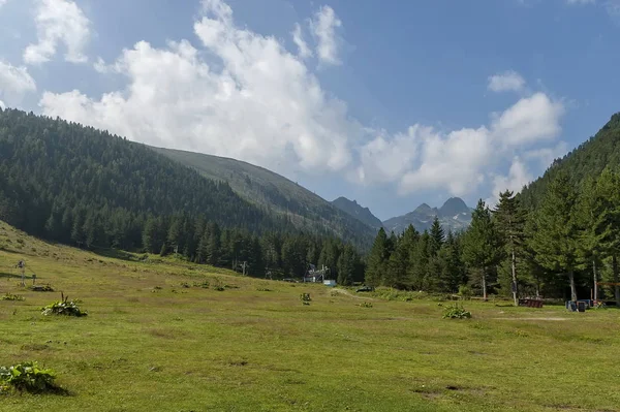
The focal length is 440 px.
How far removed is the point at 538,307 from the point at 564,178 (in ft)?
71.5

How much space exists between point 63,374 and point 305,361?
40.4 feet

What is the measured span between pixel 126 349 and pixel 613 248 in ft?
221

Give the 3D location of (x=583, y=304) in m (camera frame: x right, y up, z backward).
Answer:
(37.59, -13.50, -60.66)

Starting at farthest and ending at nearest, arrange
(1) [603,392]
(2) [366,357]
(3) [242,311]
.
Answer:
1. (3) [242,311]
2. (2) [366,357]
3. (1) [603,392]

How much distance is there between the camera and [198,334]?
3262cm

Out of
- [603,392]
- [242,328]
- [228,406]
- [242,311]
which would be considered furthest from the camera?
[242,311]

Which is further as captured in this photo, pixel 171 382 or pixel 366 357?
pixel 366 357

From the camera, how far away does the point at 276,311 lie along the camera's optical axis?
180ft

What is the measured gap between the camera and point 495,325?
45312 mm

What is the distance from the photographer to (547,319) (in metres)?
50.7

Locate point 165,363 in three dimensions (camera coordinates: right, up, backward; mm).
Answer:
(-7380, -8094, -22578)

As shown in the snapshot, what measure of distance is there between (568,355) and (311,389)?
2216cm

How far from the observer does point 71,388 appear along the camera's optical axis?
57.5 ft

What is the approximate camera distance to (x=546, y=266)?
75062 mm

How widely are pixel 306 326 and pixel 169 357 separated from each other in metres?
17.6

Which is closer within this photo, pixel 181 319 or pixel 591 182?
pixel 181 319

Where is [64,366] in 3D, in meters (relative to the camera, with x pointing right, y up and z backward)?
(-11.56, -7.54, -20.77)

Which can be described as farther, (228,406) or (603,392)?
(603,392)

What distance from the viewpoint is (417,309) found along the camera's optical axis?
64625mm

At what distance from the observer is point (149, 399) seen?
16672 millimetres

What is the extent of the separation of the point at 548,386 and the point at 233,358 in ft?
54.7

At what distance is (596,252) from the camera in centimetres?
6525
